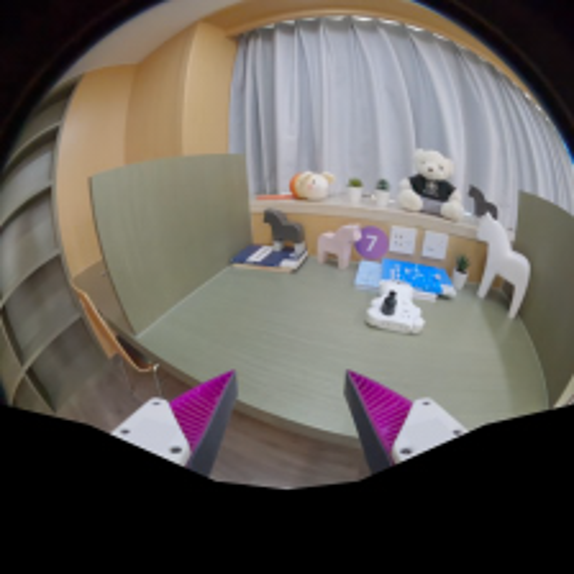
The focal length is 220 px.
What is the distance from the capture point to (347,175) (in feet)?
3.477

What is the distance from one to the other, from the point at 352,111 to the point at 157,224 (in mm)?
1090

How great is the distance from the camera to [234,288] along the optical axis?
63.8 centimetres

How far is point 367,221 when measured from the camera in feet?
2.224

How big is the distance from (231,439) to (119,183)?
109.0cm

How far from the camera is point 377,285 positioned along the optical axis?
580 mm

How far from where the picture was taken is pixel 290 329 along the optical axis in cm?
47.2

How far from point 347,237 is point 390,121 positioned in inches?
28.69

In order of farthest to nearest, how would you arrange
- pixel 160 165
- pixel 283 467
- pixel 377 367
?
pixel 283 467 → pixel 160 165 → pixel 377 367

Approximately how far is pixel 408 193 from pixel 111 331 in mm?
1123

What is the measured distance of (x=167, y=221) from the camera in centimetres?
49.6

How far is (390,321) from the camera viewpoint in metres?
0.431

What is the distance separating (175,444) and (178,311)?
21.55 inches

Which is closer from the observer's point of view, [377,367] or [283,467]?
[377,367]

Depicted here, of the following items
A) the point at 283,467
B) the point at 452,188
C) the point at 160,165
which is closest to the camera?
the point at 160,165

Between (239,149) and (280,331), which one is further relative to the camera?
(239,149)

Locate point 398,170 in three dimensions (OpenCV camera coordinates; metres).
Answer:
(0.531, -0.554, 0.871)

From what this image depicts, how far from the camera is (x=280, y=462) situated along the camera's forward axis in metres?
0.757

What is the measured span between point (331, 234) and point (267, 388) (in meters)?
0.512

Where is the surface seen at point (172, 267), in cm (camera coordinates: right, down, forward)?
(-30.7, -5.0, 54.5)

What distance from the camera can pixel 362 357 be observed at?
38.8 centimetres

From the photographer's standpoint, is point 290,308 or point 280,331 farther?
point 290,308

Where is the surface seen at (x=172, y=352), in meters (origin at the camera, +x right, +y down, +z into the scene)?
(-0.243, 0.140, 0.416)
